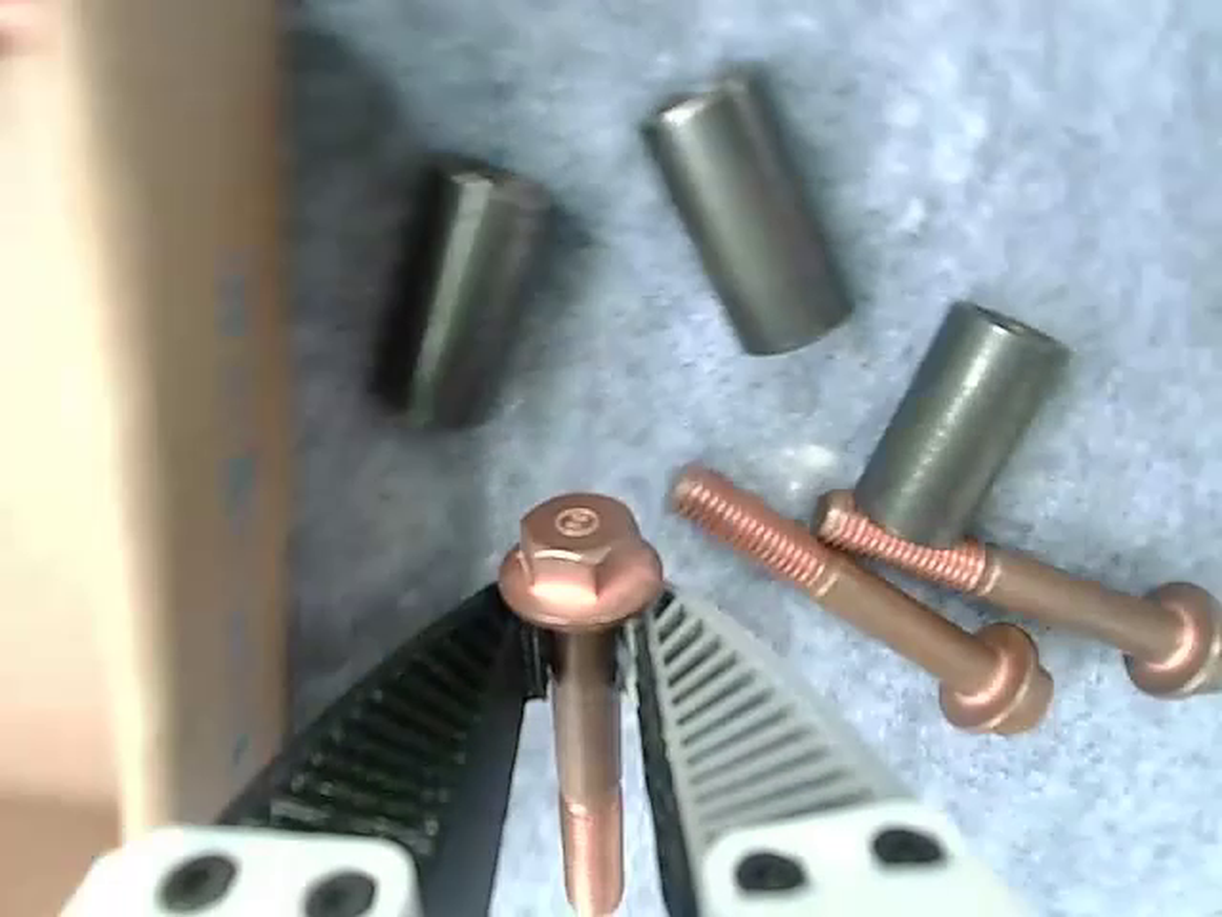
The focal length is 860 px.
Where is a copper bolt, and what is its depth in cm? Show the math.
Position in the image: (995, 688)
Edge pixels: (711, 534), (1047, 707)
Apparent size = √((1047 - 711)² + (707 - 534)²) = 378 px
Physical size ≈ 6.4 cm
Depth = focal length · physical size / apparent size = 860 · 6.4 / 378 = 14.6 cm
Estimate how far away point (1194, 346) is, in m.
0.133
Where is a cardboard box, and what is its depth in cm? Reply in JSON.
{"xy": [146, 339], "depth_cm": 7.7}
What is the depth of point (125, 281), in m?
0.073
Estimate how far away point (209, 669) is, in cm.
10.9
